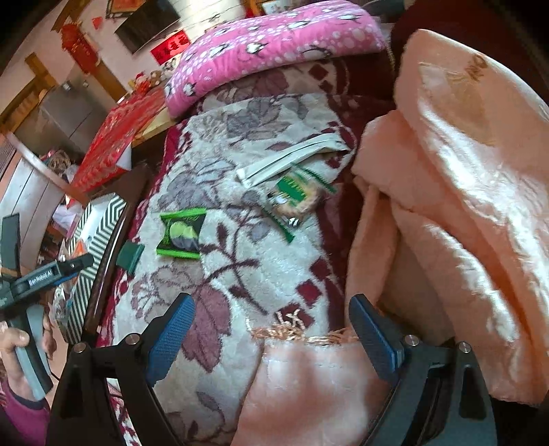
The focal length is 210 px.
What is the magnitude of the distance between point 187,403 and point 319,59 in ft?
1.825

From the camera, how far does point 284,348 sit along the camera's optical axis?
156 millimetres

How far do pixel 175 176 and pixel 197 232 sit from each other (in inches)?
6.54

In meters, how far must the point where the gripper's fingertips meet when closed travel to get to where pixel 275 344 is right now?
0.062

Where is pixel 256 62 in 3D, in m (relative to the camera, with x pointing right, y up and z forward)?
(-0.026, 0.320, 0.290)

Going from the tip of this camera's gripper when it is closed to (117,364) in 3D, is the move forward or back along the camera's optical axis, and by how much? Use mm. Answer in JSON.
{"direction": "back", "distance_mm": 78}

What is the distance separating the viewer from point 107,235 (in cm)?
32.7

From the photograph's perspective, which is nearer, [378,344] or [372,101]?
[378,344]

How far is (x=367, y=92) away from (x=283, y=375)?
43.3cm

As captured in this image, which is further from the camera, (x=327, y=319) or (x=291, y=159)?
(x=291, y=159)

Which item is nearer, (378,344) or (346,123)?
(378,344)

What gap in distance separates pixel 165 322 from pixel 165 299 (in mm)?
173

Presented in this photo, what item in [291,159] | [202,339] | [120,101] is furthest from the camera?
[120,101]

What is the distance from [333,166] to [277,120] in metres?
0.156

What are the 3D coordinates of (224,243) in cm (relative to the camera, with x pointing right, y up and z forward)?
(-5.3, -0.7, 23.8)

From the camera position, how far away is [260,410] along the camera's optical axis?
13.1 cm

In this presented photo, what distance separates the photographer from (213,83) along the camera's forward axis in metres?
0.344

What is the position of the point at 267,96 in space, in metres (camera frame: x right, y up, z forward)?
(-0.007, 0.284, 0.358)

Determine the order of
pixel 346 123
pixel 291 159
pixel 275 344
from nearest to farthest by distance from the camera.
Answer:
pixel 275 344 → pixel 291 159 → pixel 346 123

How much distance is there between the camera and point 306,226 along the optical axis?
0.219 metres

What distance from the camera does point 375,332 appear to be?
74 millimetres

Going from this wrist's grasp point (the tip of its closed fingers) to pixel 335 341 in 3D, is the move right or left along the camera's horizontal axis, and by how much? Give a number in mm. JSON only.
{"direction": "right", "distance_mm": 54}

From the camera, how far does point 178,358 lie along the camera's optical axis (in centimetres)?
18.9

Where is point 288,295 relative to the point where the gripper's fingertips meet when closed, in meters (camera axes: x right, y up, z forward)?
(0.016, -0.019, 0.063)

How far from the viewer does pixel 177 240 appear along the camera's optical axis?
231 millimetres

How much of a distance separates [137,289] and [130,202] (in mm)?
221

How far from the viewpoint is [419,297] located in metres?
0.136
